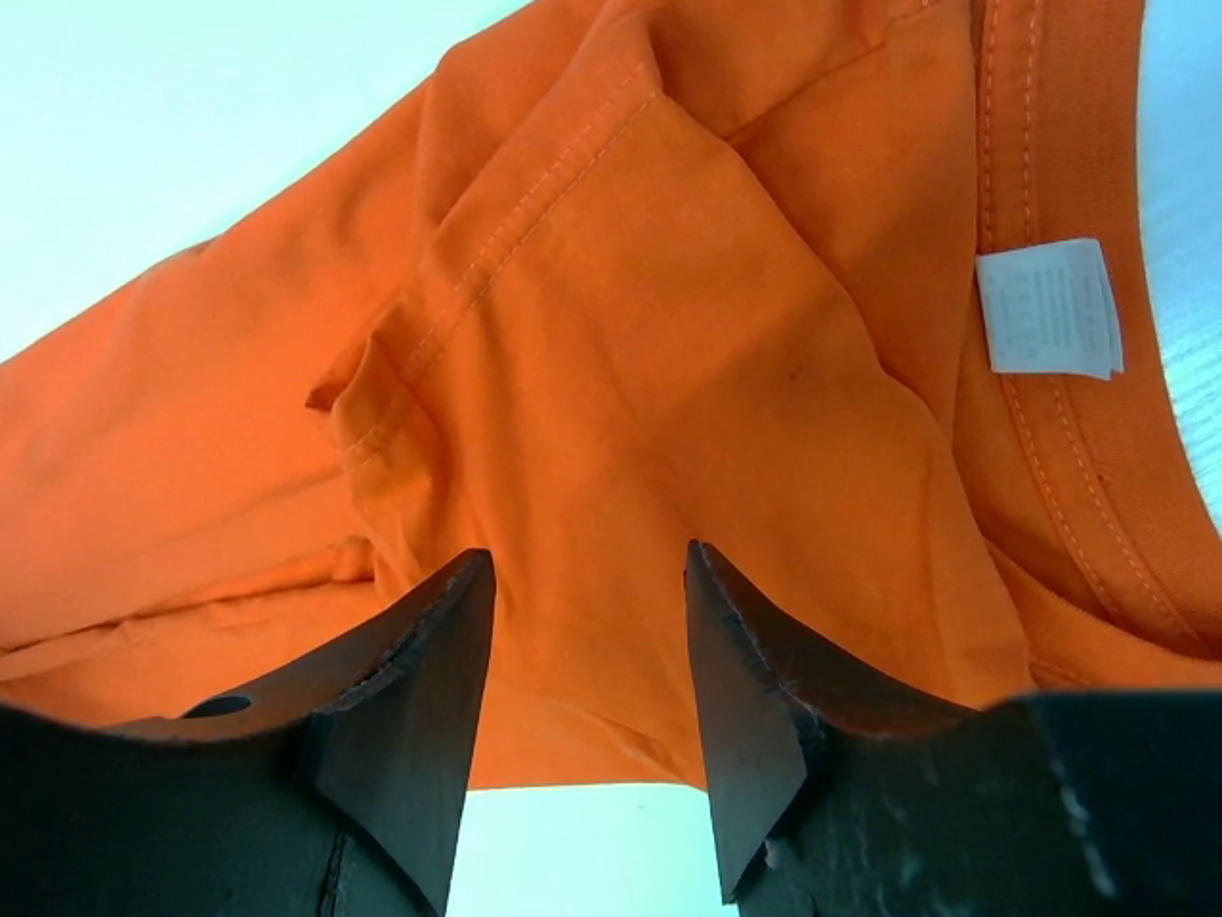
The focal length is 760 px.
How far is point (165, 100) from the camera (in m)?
0.236
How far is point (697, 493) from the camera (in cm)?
19.6
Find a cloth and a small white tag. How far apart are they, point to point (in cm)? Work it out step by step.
Cloth: at (625, 297), depth ≈ 18.2 cm
Small white tag: at (1045, 295), depth ≈ 14.5 cm
Difference in the image plane ≈ 8.1 cm
Depth difference = 18.2 - 14.5 = 3.7 cm
Total distance = √(difference in the image plane² + depth difference²) = √(8.1² + 3.7²) = 8.9 cm
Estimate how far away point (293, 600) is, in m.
0.278
